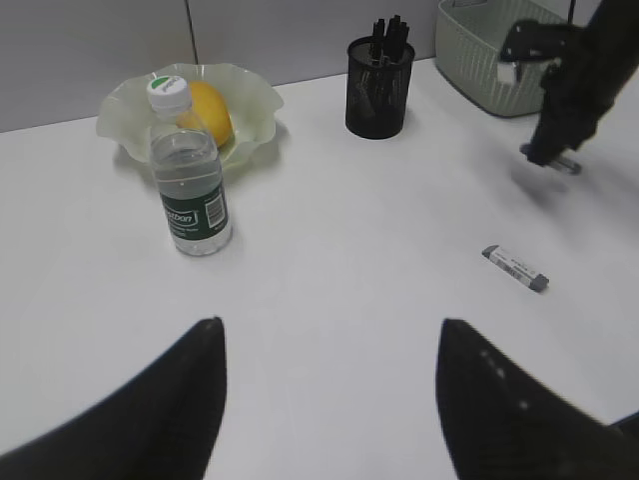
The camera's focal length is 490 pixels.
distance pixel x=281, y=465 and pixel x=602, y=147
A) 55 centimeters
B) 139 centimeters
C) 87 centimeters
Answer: A
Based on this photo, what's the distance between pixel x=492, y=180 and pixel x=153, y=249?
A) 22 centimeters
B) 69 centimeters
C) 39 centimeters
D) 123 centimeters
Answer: C
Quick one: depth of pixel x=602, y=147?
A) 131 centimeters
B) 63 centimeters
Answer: B
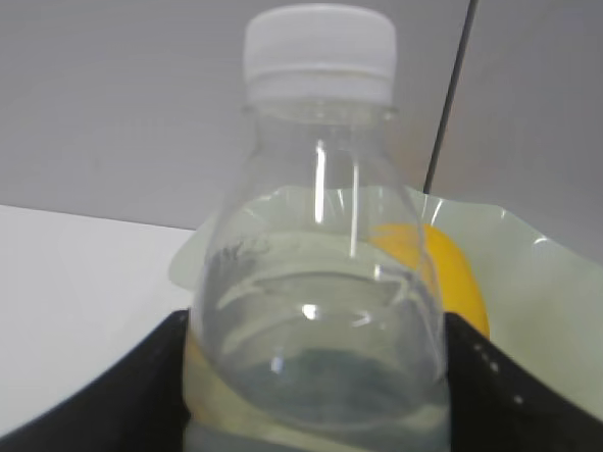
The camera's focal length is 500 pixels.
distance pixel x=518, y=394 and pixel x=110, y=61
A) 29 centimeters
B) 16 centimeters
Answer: A
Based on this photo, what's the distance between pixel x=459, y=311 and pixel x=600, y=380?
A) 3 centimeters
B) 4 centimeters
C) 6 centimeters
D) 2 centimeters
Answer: C
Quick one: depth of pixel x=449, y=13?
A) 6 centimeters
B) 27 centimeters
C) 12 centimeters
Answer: B
